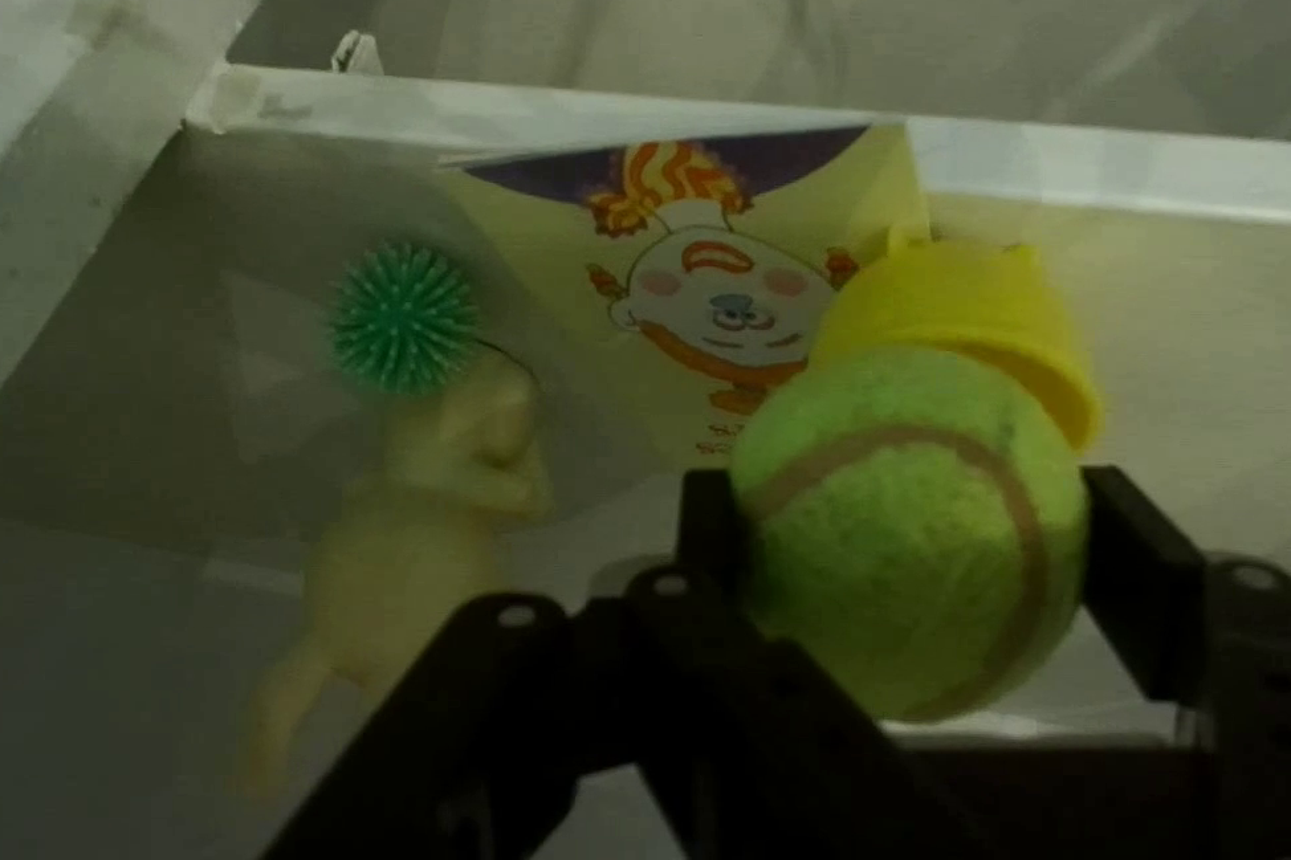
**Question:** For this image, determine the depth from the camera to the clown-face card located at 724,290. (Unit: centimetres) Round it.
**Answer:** The camera is separated from the clown-face card located at 724,290 by 23 centimetres.

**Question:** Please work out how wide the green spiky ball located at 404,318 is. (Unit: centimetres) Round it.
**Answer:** Edge to edge, the green spiky ball located at 404,318 spans 4 centimetres.

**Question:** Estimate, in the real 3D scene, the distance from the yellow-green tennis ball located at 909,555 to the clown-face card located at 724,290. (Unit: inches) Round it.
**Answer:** The segment joining the yellow-green tennis ball located at 909,555 and the clown-face card located at 724,290 has a length of 4 inches.

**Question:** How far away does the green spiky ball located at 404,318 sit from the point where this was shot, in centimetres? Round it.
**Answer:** Measured from the camera, the green spiky ball located at 404,318 is 24 centimetres away.

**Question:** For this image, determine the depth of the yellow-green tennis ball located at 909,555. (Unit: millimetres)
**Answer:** In this image, the depth of the yellow-green tennis ball located at 909,555 is roughly 141 millimetres.

